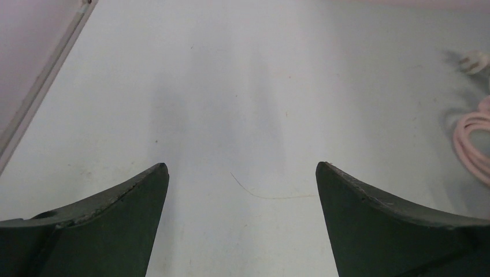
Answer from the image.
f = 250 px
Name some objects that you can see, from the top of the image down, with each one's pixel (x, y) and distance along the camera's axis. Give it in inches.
white power plug: [473, 62], 15.5 in
pink cable: [478, 164], 12.0 in

